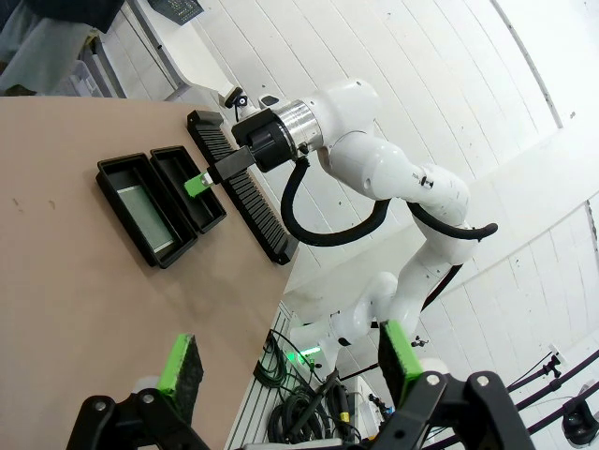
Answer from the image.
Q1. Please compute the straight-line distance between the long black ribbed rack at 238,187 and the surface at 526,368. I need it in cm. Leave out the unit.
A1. 254

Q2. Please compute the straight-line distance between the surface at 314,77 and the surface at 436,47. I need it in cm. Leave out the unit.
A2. 76

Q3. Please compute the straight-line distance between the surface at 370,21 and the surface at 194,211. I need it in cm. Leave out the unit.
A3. 172

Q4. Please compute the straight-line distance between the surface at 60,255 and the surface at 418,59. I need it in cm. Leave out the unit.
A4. 199

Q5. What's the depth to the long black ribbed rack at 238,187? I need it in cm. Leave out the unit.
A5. 89

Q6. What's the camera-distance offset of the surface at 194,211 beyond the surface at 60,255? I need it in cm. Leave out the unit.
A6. 33

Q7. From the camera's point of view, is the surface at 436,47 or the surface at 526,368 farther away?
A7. surface at 526,368

